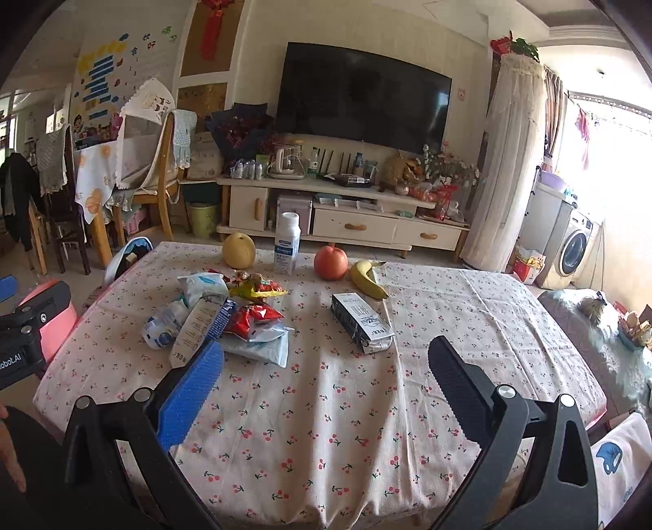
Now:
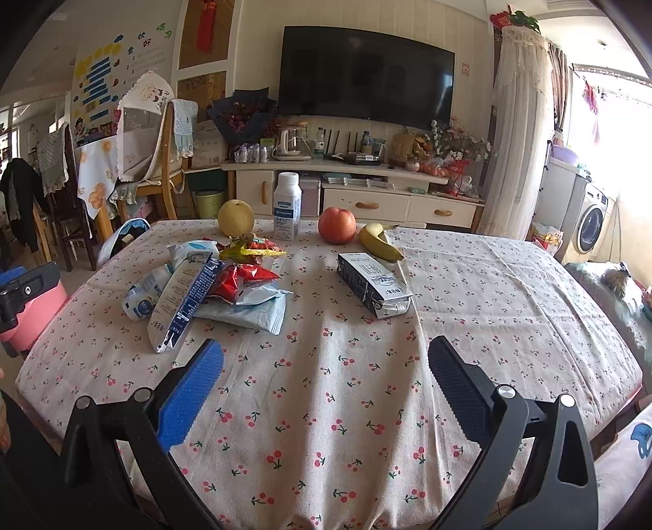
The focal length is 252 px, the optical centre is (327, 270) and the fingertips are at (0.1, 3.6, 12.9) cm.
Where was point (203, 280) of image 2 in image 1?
[220, 319]
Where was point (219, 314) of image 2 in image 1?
[234, 348]
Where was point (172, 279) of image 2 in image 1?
[191, 315]
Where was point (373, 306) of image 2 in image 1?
[361, 344]
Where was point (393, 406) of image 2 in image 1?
[375, 425]
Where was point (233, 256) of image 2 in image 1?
[242, 294]
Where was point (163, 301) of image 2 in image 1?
[183, 336]
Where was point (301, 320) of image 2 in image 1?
[302, 354]
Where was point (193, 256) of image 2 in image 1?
[209, 296]
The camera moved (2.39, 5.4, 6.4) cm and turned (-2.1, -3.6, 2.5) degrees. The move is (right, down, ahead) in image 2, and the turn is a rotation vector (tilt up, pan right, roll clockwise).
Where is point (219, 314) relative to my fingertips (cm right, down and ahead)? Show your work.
In image 1: (234, 348)
Lens distortion: small
Corrected for the turn = (234, 348) rotated by (2.1, 3.6, -2.5) degrees = (256, 340)
Shift in x = 256 - 219 = 37 px
Pixels from centre = 256 - 327 = -71 px
Depth = (focal length * move right - pixels from centre * move ahead) / shift = (252 * 2.39 - (-71) * 6.4) / 37 = (602.28 - (-454.4)) / 37 = 1056.68 / 37 = 28.6 cm
Right of the camera: about -13.4 cm
Down from the camera: about 5.5 cm
Offset = (right, down, depth) - fingertips = (-13.4, 5.5, 28.6) - (0.1, 3.6, 12.9) = (-13.5, 1.9, 15.7) cm
Between the fingers? no
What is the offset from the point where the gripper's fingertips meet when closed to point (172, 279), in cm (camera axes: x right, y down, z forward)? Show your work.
In image 1: (191, 315)
Lens distortion: too large to triangulate
Depth: about 29.0 cm
Right of the camera: about -20.7 cm
Down from the camera: about 1.2 cm
Offset = (right, down, depth) - fingertips = (-20.7, 1.2, 29.0) - (0.1, 3.6, 12.9) = (-20.8, -2.4, 16.1) cm
Between the fingers? no
